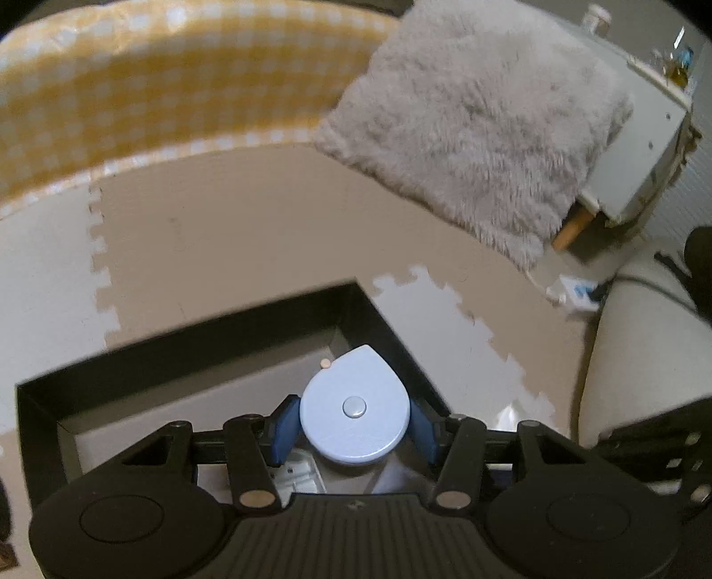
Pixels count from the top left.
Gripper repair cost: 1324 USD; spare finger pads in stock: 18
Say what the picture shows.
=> A black gripper holds a round white object with a pointed top over a dark-sided box on a floor of beige and white interlocking mats, with a fluffy cushion and a yellow checked cloth behind.
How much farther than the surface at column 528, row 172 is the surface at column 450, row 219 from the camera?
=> 65 millimetres
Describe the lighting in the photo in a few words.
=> Dim, soft indoor lighting
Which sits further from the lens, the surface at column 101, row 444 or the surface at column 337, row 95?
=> the surface at column 337, row 95
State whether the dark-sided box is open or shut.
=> The box is open at the top.
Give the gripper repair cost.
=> The gripper repair cost is 1324 USD.
